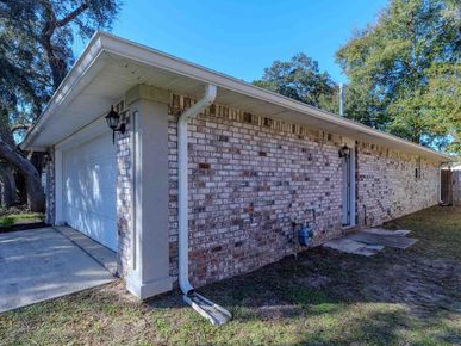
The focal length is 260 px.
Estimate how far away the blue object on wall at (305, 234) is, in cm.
476.2
